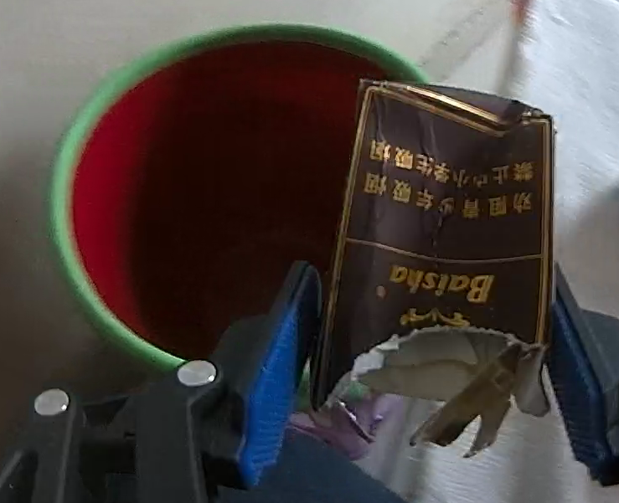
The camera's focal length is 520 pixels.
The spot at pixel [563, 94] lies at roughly 32.5 cm from the camera.
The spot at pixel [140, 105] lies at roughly 33.5 cm from the camera.
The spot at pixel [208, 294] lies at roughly 45.7 cm from the camera.
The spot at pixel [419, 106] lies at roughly 11.0 cm from the camera.
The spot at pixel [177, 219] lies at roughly 42.8 cm from the camera.
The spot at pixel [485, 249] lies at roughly 10.4 cm from the camera.
